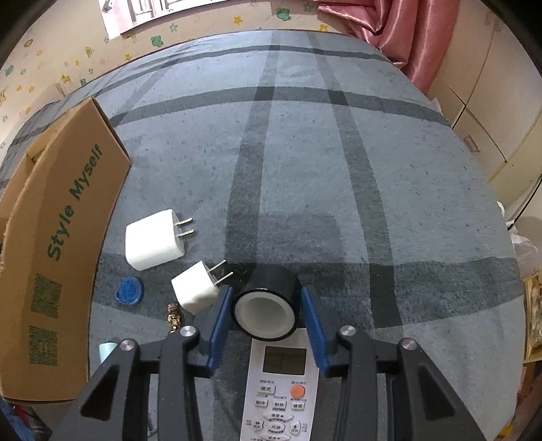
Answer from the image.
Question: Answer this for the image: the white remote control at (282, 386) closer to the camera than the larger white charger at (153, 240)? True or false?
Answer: true

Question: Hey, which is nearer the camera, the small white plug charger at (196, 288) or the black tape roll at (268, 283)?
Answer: black tape roll

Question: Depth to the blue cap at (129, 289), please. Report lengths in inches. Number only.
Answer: 6

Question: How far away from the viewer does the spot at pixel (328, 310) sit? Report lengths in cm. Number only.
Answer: 9

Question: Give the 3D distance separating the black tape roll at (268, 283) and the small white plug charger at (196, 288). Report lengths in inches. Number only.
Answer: 2

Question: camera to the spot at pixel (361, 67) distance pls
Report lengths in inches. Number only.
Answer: 15

